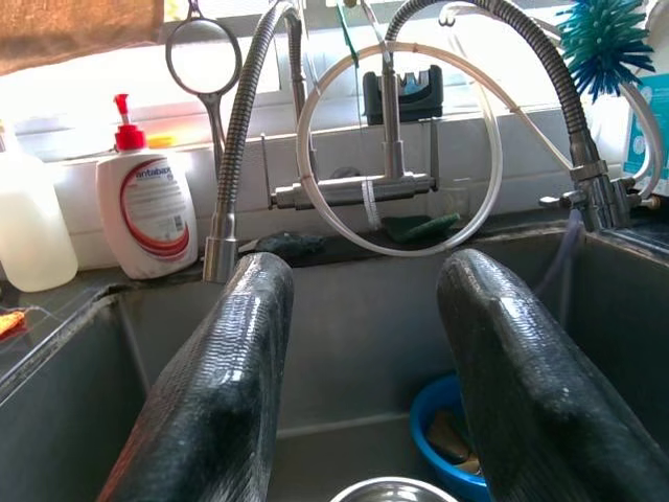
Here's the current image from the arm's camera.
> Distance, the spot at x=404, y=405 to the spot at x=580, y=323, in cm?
22.7 cm
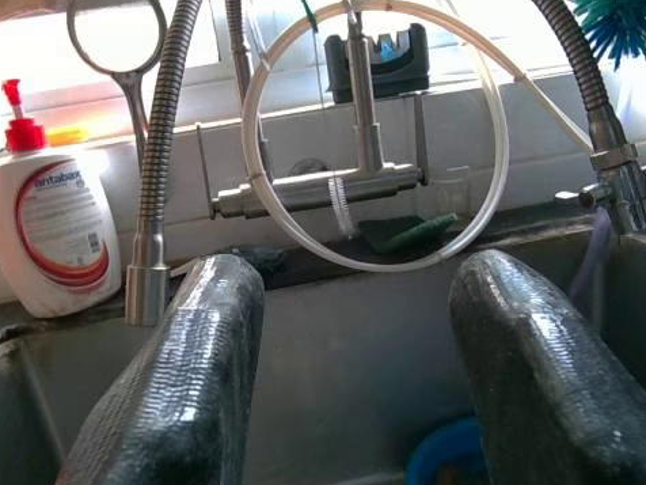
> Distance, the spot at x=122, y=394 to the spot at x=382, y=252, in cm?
41.0 cm
